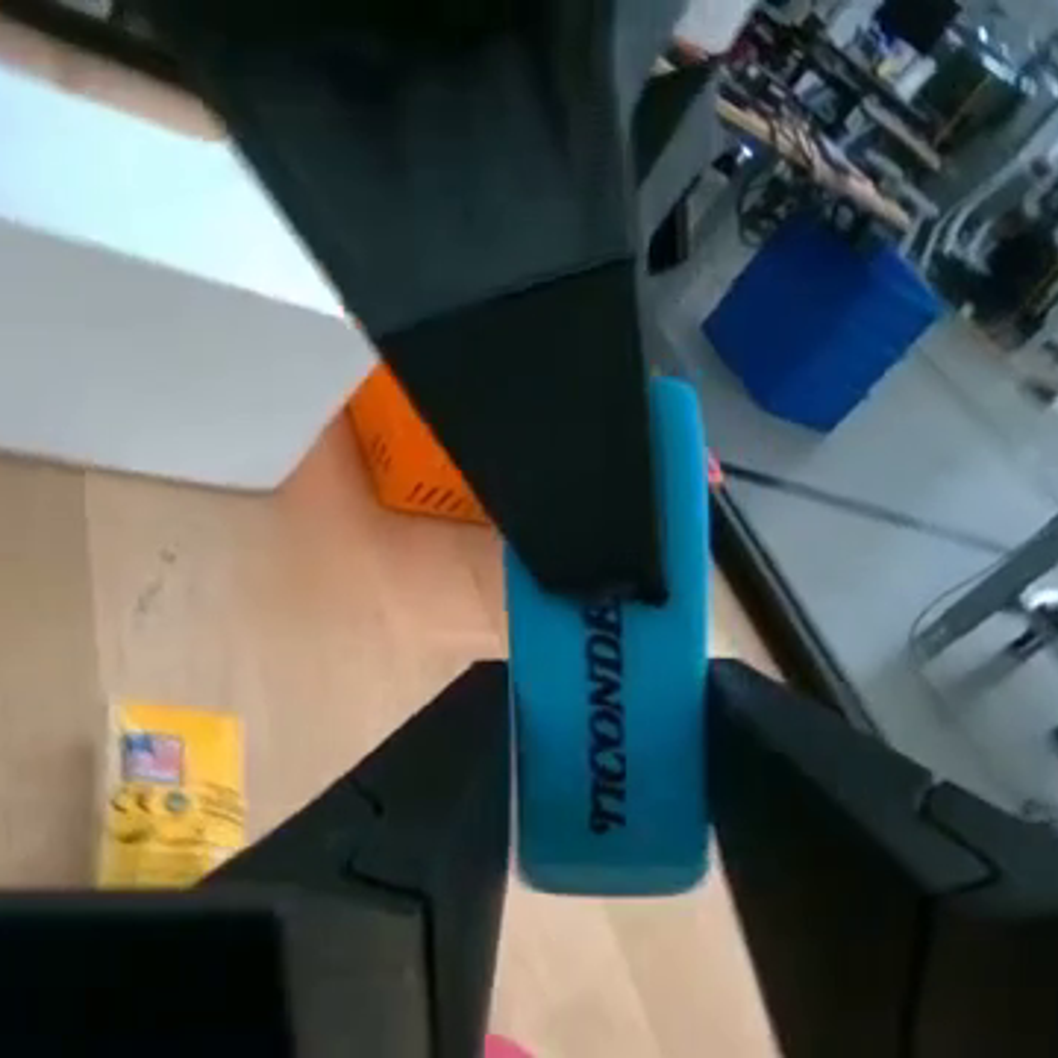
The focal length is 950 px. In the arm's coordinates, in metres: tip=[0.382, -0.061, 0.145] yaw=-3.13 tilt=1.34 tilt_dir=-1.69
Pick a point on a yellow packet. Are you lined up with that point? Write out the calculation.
Yellow packet: pixel (177, 759)
Going straight down, the gripper lands at: (606, 692)
Error right in the image: about -0.033 m
Error up in the image: about 0.072 m (measured in the arm's xy plane; from this camera angle, the point appears below the landing spot)
Image right, in the arm's axes = (cos(yaw), sin(yaw)) = (cos(-3.13), sin(-3.13)) = (-1.000, -0.012)
Image up, in the arm's axes = (-sin(yaw), cos(yaw)) = (0.012, -1.000)
Move = error right * image right + error up * image up = -0.033 * (-1.000, -0.012) + 0.072 * (0.012, -1.000) = (0.034, -0.072) m
Goal = tip + move = (0.382, -0.061) + (0.034, -0.072) = (0.416, -0.133) m
Length of the move = sqrt(0.034^2 + (-0.072)^2) = 0.080 m
Lined up (within 0.02 m)? 0.080 >= 0.02, so no
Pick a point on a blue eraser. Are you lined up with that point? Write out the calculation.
Blue eraser: pixel (609, 659)
Going straight down, the gripper lands at: (606, 692)
Error right in the image: about -0.007 m
Error up in the image: about -0.008 m (measured in the arm's xy plane; from this camera angle, the point appears above the landing spot)
Image right, in the arm's axes = (cos(yaw), sin(yaw)) = (cos(-3.13), sin(-3.13)) = (-1.000, -0.012)
Image up, in the arm's axes = (-sin(yaw), cos(yaw)) = (0.012, -1.000)
Move = error right * image right + error up * image up = -0.007 * (-1.000, -0.012) + (-0.008) * (0.012, -1.000) = (0.007, 0.008) m
Goal = tip + move = (0.382, -0.061) + (0.007, 0.008) = (0.389, -0.053) m
Length of the move = sqrt(0.007^2 + 0.008^2) = 0.011 m
Lined up (within 0.02 m)? 0.011 < 0.02, so yes
